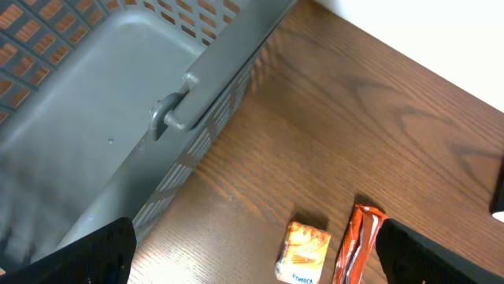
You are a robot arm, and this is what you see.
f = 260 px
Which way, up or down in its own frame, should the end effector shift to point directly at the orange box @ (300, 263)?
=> Down
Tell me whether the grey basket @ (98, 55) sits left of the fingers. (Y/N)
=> Y
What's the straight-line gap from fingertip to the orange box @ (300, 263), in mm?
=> Around 263 millimetres
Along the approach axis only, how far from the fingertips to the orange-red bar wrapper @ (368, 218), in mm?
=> Around 199 millimetres
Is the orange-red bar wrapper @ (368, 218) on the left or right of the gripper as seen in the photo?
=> Right
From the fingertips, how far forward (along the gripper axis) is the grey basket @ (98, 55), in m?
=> Around 0.333 metres
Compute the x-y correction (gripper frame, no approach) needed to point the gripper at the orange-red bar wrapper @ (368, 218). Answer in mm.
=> 157 millimetres to the right, 175 millimetres down
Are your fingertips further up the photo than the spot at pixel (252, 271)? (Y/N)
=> Y
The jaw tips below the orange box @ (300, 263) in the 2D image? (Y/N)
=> N
